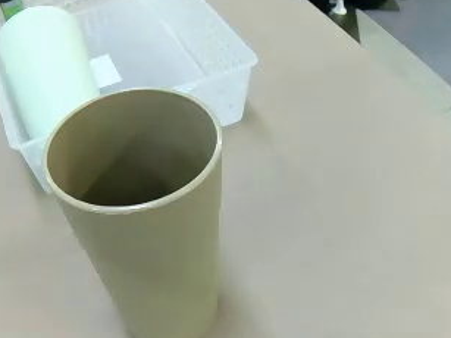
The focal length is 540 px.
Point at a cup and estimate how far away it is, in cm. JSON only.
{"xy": [135, 157], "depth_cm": 30.0}
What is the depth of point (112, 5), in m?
0.614
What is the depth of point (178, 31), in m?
0.563
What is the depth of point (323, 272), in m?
0.379
